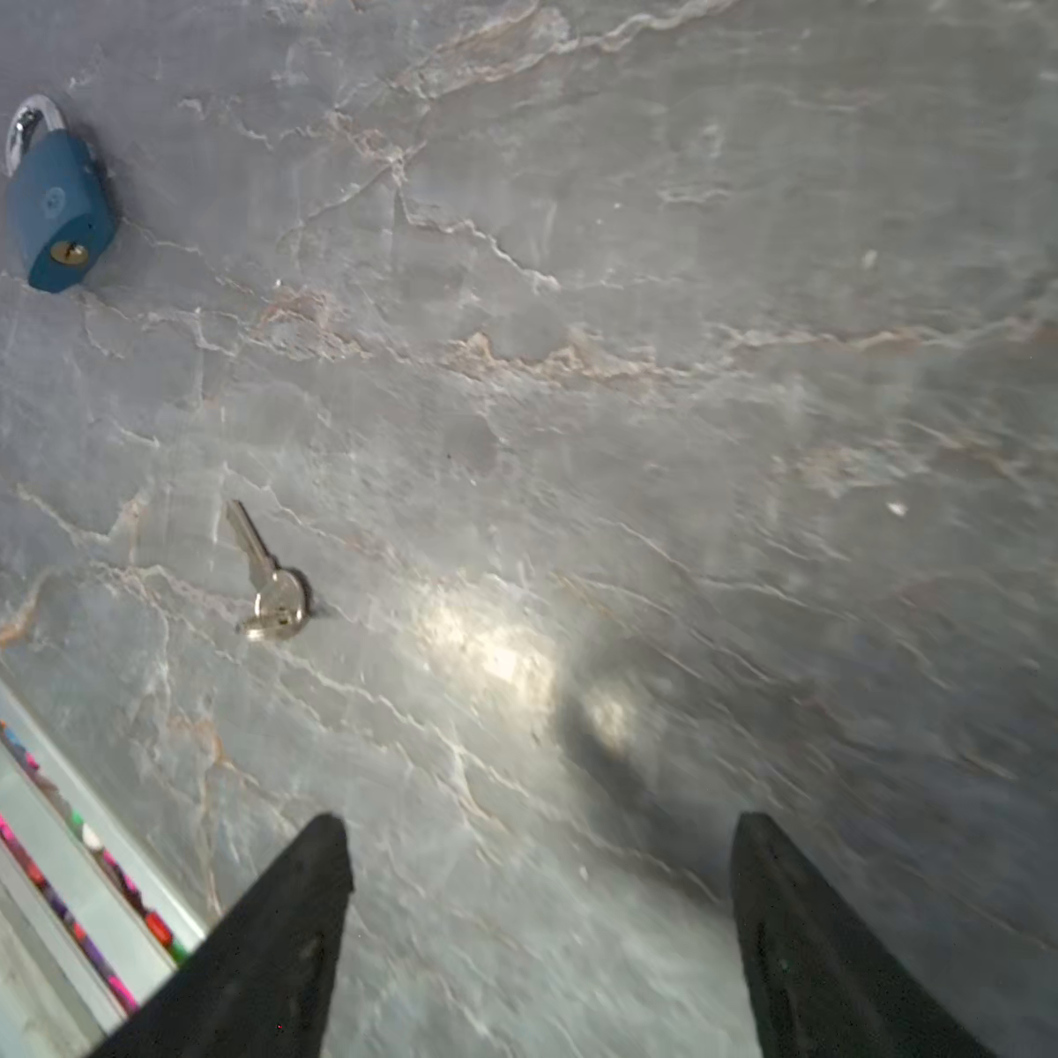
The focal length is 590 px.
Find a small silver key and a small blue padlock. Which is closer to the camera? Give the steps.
Small silver key: pixel (279, 604), depth ≈ 16.6 cm
Small blue padlock: pixel (55, 196), depth ≈ 19.5 cm
Compare the depths: 16.6 < 19.5
Closer: small silver key
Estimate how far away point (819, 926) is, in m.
0.067
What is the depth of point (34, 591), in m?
0.216
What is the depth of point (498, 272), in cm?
14.3
